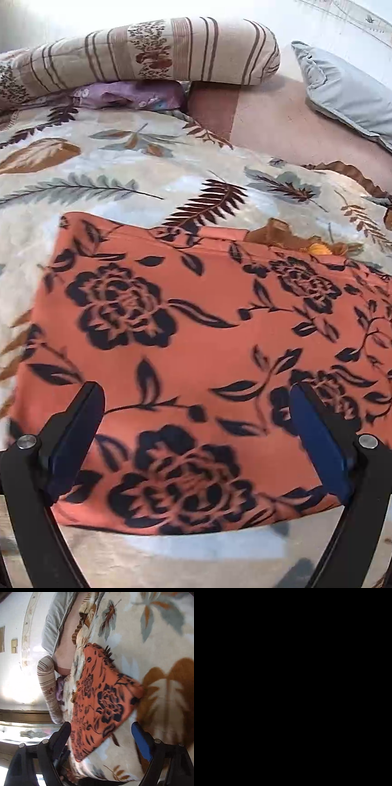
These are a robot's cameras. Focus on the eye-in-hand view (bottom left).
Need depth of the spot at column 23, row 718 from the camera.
107.4 cm
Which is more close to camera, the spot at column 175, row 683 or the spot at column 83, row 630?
The spot at column 175, row 683
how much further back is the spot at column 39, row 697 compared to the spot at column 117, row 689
108.8 cm
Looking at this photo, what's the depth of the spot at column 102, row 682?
18.1 cm
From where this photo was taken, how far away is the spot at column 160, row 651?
8.6 cm
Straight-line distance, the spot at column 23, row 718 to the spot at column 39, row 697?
44.8 cm
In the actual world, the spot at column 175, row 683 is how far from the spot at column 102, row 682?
13.2 cm
